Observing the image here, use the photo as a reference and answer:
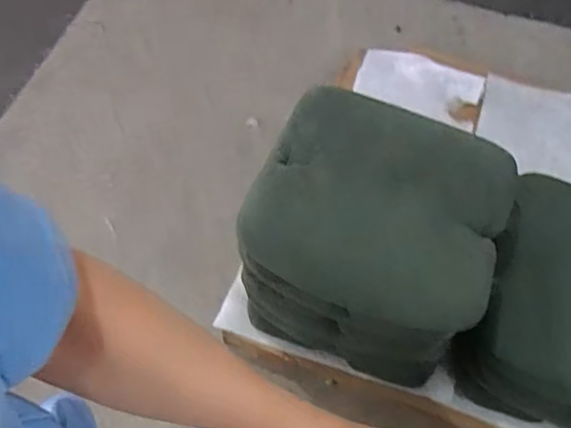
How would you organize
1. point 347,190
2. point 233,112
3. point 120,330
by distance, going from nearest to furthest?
point 120,330, point 347,190, point 233,112

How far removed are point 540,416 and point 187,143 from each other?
1.21m

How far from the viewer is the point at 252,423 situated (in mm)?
414

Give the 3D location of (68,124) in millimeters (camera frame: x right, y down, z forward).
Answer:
(-704, -291, 1794)

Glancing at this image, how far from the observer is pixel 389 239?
0.96 m

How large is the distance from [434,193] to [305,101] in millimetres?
332

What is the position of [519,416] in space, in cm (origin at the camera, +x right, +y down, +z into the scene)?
(51.7, 44.8, 122.3)

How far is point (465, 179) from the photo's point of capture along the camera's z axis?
1014 millimetres

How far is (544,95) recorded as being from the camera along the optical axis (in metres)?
1.71

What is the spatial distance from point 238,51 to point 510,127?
0.96 m

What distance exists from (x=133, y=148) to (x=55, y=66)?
19.46 inches

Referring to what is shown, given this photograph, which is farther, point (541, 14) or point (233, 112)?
point (541, 14)

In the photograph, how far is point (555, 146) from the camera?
63.13 inches

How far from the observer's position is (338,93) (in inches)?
44.58

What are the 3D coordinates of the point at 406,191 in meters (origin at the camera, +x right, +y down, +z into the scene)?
(0.223, -0.042, 1.018)

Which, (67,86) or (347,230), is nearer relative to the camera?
(347,230)

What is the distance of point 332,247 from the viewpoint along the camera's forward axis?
967 millimetres

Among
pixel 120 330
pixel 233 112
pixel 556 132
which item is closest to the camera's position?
pixel 120 330

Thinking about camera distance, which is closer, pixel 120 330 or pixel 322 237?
pixel 120 330

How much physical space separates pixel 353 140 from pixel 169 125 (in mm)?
887

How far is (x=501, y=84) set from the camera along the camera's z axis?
5.651ft

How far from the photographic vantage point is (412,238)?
95.7 centimetres

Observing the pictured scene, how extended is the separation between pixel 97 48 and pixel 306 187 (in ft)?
4.15
